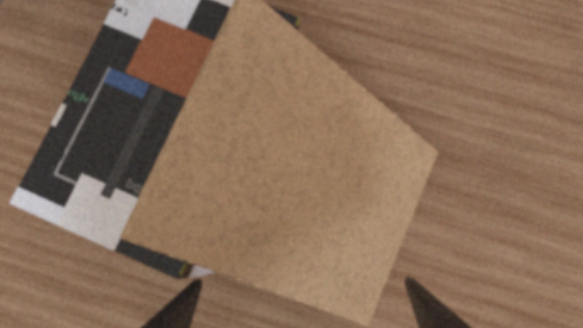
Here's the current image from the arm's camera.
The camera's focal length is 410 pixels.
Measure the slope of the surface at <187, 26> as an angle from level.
approx. 0°
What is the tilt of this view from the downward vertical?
approx. 13°
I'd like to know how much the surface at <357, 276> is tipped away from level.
approx. 39°
